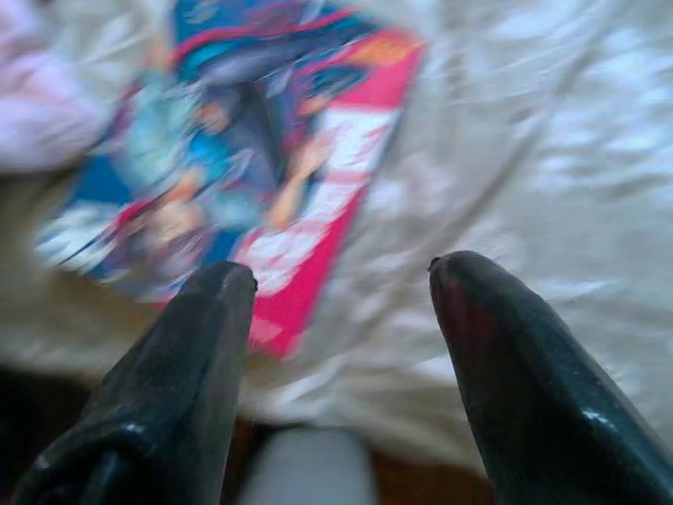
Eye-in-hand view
[INFO] the spot at pixel 189,249 distance from viewpoint: 237 mm
[INFO] the spot at pixel 219,73 camera depth: 242 mm
[INFO] straight-line distance the spot at pixel 82,41 to the spot at pixel 235,258: 159 mm
[INFO] the spot at pixel 82,41 camera distance: 248 mm
[INFO] depth reading for the spot at pixel 5,320: 261 mm
[INFO] Euclidean distance the spot at pixel 219,73 to the spot at pixel 189,249: 103 mm
[INFO] straight-line distance the spot at pixel 551,181 to the spot at pixel 5,320: 350 mm
[INFO] camera depth of the spot at pixel 235,258: 239 mm
